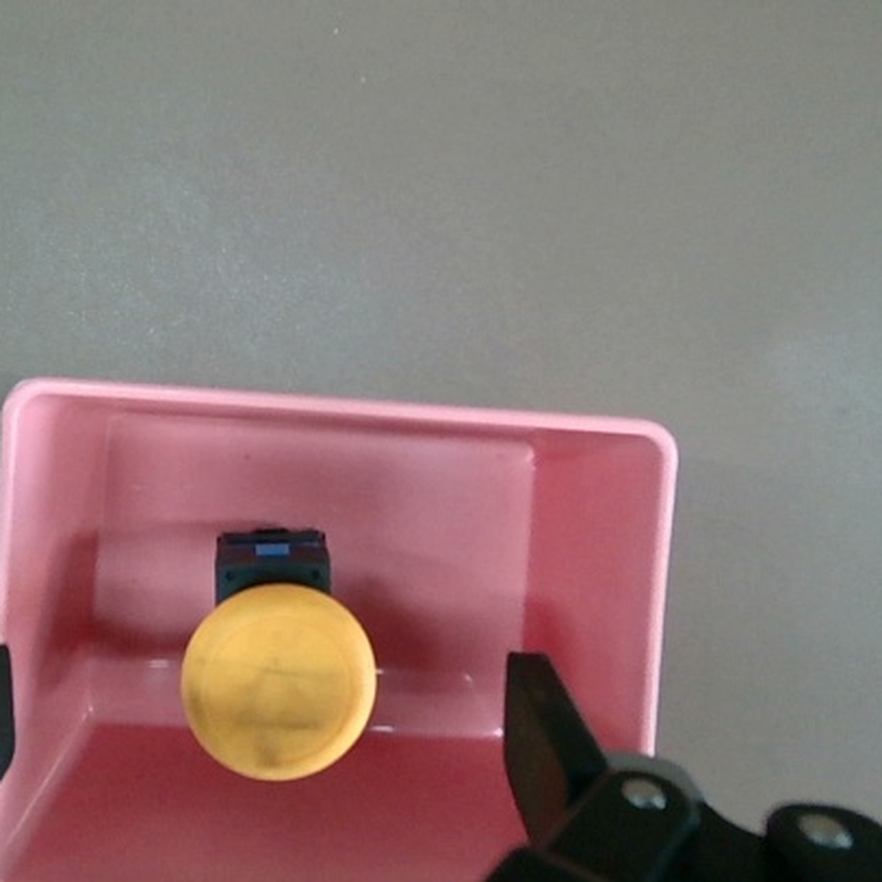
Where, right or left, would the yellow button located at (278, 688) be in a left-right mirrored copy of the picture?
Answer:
Right.
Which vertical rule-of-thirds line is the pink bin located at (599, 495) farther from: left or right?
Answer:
Left.
